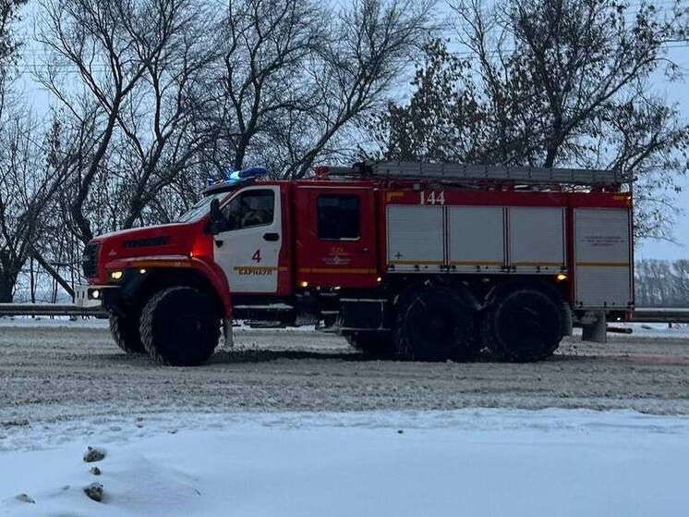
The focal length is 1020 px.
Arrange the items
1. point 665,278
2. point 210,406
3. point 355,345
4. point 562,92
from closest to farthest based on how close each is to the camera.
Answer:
point 210,406, point 355,345, point 562,92, point 665,278

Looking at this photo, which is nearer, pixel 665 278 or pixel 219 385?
pixel 219 385

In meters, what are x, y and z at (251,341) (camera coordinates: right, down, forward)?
(-1.76, 1.58, 19.25)

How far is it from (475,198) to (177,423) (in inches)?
324

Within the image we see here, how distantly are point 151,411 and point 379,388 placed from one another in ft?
10.1

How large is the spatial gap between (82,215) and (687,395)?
2401 cm

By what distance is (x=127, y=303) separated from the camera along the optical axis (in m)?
14.6

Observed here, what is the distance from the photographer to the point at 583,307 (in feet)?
52.0

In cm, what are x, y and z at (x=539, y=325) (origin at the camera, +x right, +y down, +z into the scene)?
(300, 102, 1557)

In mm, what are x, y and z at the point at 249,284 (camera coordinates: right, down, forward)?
(-1376, 376, 14750)

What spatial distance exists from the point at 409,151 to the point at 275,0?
6.86m

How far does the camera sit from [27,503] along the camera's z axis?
18.5 feet

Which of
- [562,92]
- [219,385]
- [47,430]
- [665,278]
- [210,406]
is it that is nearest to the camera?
[47,430]

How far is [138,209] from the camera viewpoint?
3109 centimetres

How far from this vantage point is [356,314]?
1515 centimetres

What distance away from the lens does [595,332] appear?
53.6 ft

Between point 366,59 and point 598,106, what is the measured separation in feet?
25.3

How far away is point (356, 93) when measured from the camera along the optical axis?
3278cm

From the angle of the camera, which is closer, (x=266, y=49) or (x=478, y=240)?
(x=478, y=240)

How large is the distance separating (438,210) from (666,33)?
17009mm

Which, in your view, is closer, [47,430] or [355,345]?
[47,430]

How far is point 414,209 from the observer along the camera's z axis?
15336 millimetres

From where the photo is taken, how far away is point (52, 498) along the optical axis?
5.79m
